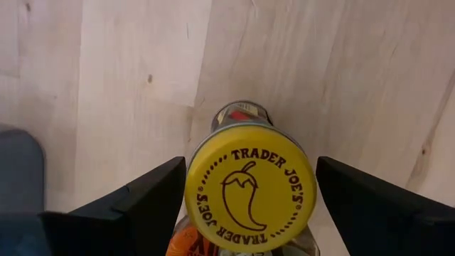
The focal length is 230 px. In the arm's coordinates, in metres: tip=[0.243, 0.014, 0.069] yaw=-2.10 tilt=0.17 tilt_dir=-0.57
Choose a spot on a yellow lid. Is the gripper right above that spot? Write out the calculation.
Yellow lid: pixel (250, 189)
Spot straight below the gripper: (250, 170)
Error right in the image ≈ -0.003 m
Error up in the image ≈ 0.003 m
Image right, in the arm's axes = (cos(yaw), sin(yaw)) = (cos(-2.10), sin(-2.10)) = (-0.505, -0.863)
Image up, in the arm's axes = (-sin(yaw), cos(yaw)) = (0.863, -0.505)
Move = error right × image right + error up × image up = -0.003 × (-0.505, -0.863) + 0.003 × (0.863, -0.505) = (0.004, 0.001) m
Target = tip + move = (0.243, 0.014) + (0.004, 0.001) = (0.247, 0.015) m
Distance to move = √(0.004² + 0.001²) = 0.004 m
Lined up (within 0.02 m)? 0.004 < 0.02, so yes
